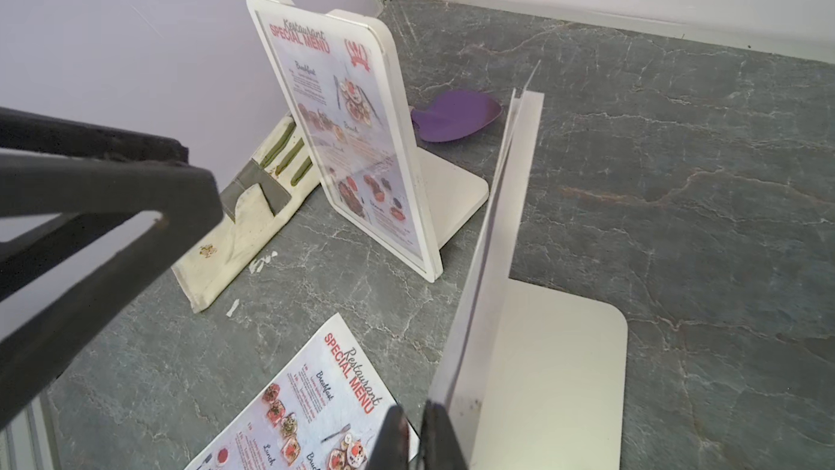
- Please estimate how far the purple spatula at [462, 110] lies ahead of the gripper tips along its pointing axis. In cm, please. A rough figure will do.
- 38cm.
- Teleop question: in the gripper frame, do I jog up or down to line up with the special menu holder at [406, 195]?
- Down.
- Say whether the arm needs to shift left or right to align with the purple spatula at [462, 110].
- Right.
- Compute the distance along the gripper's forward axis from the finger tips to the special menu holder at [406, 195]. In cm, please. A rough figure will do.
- 21cm.
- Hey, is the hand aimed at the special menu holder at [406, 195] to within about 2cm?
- No.
